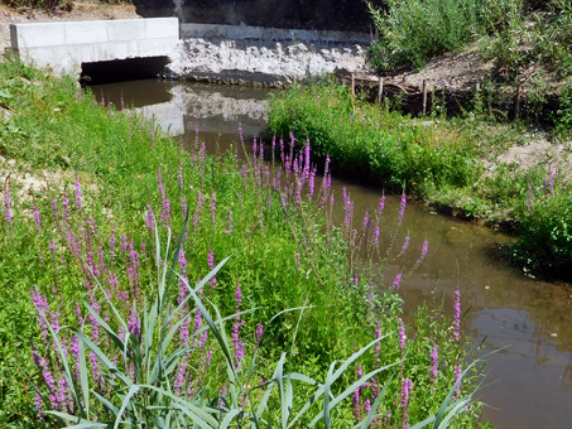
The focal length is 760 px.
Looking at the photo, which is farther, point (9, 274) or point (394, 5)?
point (394, 5)

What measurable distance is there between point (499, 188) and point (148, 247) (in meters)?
4.55

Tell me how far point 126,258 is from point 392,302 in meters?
1.73

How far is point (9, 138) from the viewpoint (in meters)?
7.90

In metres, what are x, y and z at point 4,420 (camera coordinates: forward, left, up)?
(3.68, 1.31, -0.96)

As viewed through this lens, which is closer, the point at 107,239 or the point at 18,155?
the point at 107,239

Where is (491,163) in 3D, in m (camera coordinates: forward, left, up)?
(9.24, -2.57, 0.64)

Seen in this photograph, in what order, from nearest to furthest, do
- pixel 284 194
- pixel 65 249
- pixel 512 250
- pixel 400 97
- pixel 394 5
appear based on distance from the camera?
pixel 65 249 < pixel 284 194 < pixel 512 250 < pixel 400 97 < pixel 394 5

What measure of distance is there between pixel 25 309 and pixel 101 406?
1.39 m

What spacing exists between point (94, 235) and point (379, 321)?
2.17m

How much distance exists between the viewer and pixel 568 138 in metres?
9.32

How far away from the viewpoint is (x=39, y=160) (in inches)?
305

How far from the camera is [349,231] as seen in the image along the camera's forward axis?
5.91 metres

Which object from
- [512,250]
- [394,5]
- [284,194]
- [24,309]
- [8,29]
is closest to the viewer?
[24,309]

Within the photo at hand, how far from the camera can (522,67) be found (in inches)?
429

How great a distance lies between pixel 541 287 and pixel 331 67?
10489mm

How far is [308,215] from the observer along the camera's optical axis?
6.19 metres

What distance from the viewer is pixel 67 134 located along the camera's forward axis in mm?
8655

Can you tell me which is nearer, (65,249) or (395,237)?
(65,249)

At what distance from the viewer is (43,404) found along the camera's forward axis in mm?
3565

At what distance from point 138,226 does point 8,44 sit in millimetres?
12235

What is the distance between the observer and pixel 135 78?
63.9 ft

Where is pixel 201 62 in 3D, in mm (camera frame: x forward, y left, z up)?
(19281, 2122, 3857)
